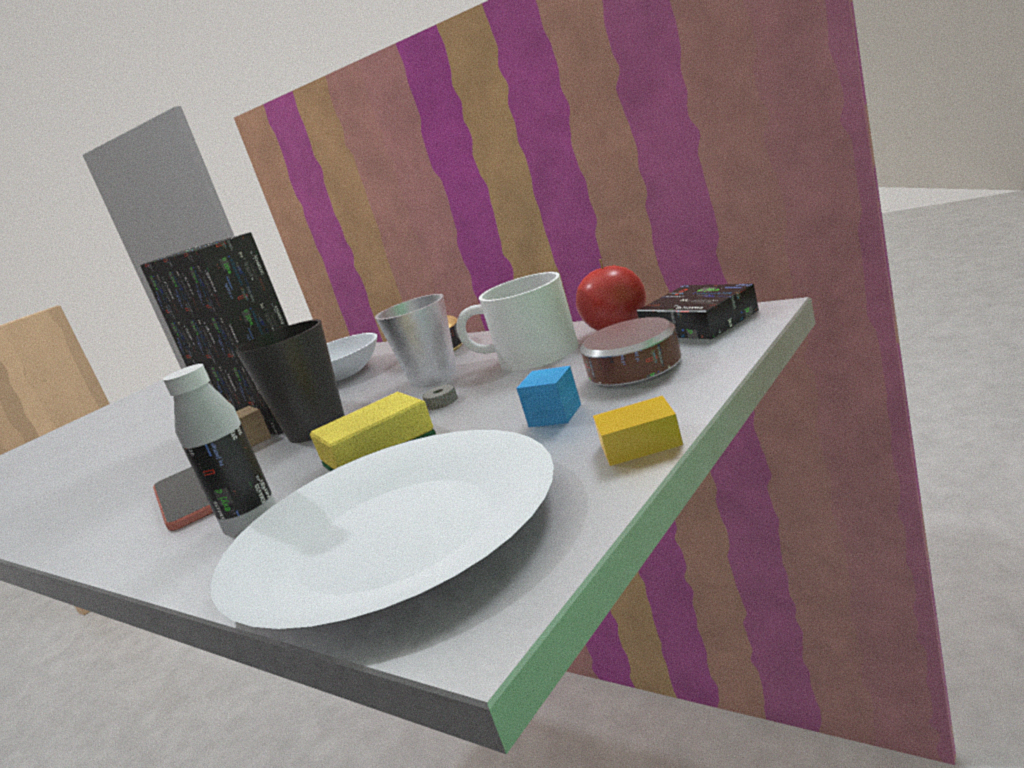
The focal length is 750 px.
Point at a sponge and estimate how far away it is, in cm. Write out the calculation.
Location: (372, 430)
Opposite edges: (316, 448), (427, 409)
Span in the image = √((427 - 316)² + (448 - 409)²) = 118 px
Actual span ≈ 10.0 cm
Distance from the camera = focal length × actual span / span in the image = 750 × 10.0 / 118 = 63.6 cm
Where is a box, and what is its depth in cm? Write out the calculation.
Location: (704, 308)
Opposite edges: (637, 313), (758, 310)
Span in the image = √((758 - 637)² + (313 - 310)²) = 121 px
Actual span ≈ 11.4 cm
Distance from the camera = focal length × actual span / span in the image = 750 × 11.4 / 121 = 70.7 cm
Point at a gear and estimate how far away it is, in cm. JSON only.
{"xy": [440, 397], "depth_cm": 72.9}
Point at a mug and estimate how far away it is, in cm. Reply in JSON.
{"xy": [524, 322], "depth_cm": 74.8}
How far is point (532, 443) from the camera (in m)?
0.534
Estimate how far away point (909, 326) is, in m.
2.844
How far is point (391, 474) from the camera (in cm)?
58.4
